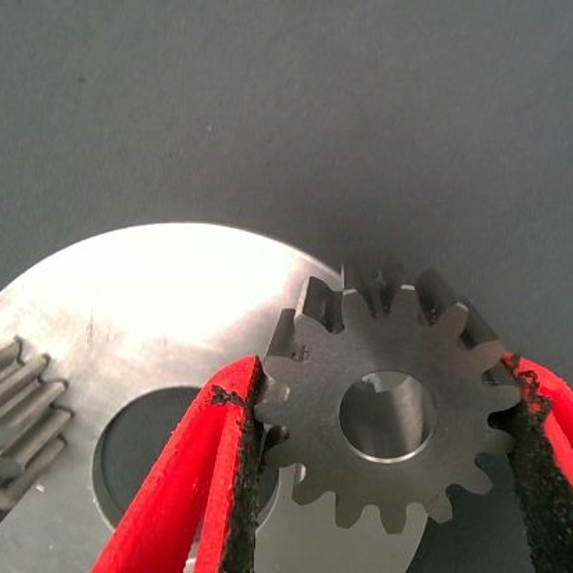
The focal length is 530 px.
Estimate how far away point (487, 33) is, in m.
0.146
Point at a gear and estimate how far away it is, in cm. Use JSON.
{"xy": [414, 437], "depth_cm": 8.4}
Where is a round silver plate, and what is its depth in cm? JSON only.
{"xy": [139, 310], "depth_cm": 13.8}
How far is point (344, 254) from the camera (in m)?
0.149
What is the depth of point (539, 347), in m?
0.157
